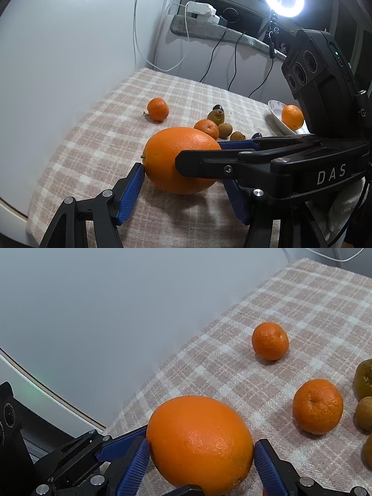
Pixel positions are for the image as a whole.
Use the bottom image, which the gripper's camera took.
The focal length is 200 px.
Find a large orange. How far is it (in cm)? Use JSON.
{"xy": [200, 444], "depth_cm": 9.9}
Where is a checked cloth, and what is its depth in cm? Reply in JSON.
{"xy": [343, 299], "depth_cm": 17.9}
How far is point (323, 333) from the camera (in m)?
0.173
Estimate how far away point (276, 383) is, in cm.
17.1
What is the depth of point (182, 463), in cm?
9.9
